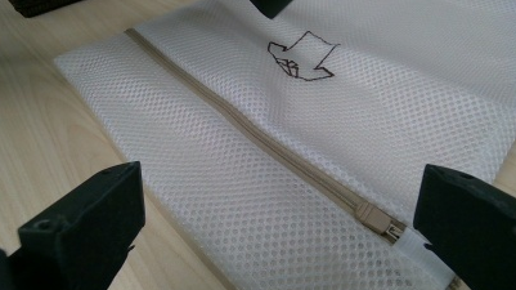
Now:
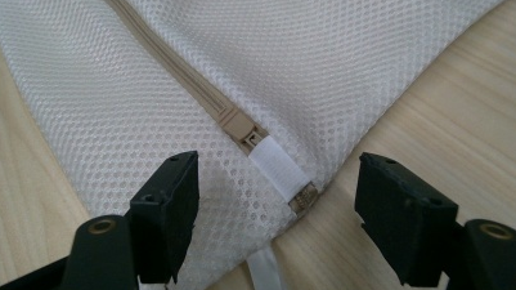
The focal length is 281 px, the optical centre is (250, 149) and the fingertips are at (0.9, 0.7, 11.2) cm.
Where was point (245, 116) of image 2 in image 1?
[380, 211]
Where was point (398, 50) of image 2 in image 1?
[480, 146]
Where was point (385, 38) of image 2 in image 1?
[464, 135]
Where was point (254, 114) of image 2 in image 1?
[388, 208]
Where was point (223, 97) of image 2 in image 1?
[350, 190]
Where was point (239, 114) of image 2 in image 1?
[375, 209]
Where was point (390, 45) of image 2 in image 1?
[471, 142]
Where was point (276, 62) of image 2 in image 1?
[374, 155]
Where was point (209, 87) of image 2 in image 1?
[334, 183]
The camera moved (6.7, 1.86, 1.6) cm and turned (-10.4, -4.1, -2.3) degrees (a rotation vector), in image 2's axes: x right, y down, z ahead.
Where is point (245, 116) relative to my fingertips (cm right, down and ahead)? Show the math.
Same point in image 1: (380, 211)
Lens distortion: small
With the camera's turn undone = (380, 211) rotated by (10.4, 4.1, 2.3) degrees = (400, 166)
Shift in x = 400 - 245 = 155 px
Pixels from centre = 400 - 250 = 150 px
Depth = (focal length * move right - pixels from centre * move ahead) / shift = (281 * 6.7 - 150 * 1.6) / 155 = (1882.7 - 240) / 155 = 1642.7 / 155 = 10.6 cm
Right of the camera = (x - centre x) * depth / focal length = (245 - 250) * 10.6 / 281 = -0.2 cm
Down from the camera = (y - centre y) * depth / focal length = (116 - 149) * 10.6 / 281 = -1.2 cm
Offset = (right, down, depth) - fingertips = (-0.2, -1.2, 10.6) - (0.9, 0.7, 11.2) = (-1.1, -1.9, -0.6) cm
If I closed now, would that point be between the fingertips? no
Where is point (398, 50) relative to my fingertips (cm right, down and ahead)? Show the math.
Same point in image 1: (480, 146)
Lens distortion: small
With the camera's turn undone = (480, 146) rotated by (10.4, 4.1, 2.3) degrees = (521, 103)
Shift in x = 521 - 398 = 123 px
Pixels from centre = 521 - 250 = 271 px
Depth = (focal length * move right - pixels from centre * move ahead) / shift = (281 * 6.7 - 271 * 1.6) / 123 = (1882.7 - 433.6) / 123 = 1449.1 / 123 = 11.8 cm
Right of the camera = (x - centre x) * depth / focal length = (398 - 250) * 11.8 / 281 = 6.2 cm
Down from the camera = (y - centre y) * depth / focal length = (50 - 149) * 11.8 / 281 = -4.2 cm
Offset = (right, down, depth) - fingertips = (6.2, -4.2, 11.8) - (0.9, 0.7, 11.2) = (5.3, -4.9, 0.6) cm
If I closed now, would that point be between the fingertips? no
